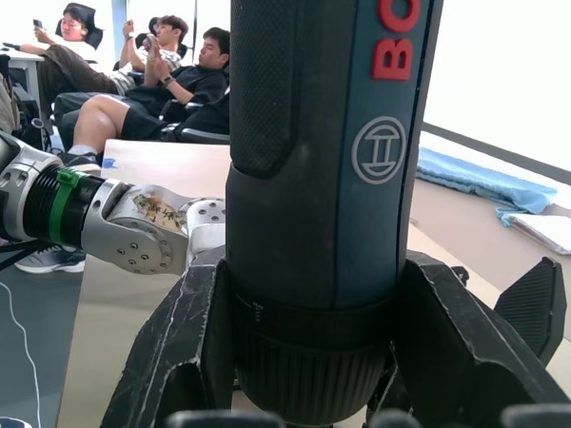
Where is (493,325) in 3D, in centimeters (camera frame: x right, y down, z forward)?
(3.4, 1.8, 6.1)

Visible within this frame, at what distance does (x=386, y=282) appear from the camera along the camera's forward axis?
0.243ft

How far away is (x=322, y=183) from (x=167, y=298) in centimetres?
3.6

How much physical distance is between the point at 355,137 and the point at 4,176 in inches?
10.77

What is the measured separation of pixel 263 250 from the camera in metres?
0.07

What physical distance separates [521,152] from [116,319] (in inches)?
39.17

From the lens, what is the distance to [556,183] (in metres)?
0.85

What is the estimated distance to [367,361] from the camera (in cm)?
7.9

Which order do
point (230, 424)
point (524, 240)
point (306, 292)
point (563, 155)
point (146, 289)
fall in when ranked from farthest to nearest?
point (563, 155), point (524, 240), point (146, 289), point (306, 292), point (230, 424)

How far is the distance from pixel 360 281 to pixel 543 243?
1.813 feet

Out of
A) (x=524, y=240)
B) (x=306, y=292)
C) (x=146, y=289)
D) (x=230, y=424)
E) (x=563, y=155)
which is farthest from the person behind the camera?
(x=563, y=155)

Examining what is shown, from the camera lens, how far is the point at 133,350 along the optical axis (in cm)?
6.1

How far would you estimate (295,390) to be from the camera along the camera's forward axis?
79 mm

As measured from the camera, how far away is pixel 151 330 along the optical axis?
0.06 m

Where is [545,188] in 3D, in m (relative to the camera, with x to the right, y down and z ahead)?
(0.493, -0.048, 0.705)

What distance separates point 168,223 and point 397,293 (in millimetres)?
214

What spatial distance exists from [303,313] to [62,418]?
198 millimetres

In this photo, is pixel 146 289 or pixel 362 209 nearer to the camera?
pixel 362 209

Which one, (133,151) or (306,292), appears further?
(133,151)

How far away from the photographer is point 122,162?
55.9 cm

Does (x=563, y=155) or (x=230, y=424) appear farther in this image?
(x=563, y=155)

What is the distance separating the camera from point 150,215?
0.856 ft

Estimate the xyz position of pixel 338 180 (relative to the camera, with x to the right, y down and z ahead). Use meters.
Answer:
(0.009, -0.006, 0.062)
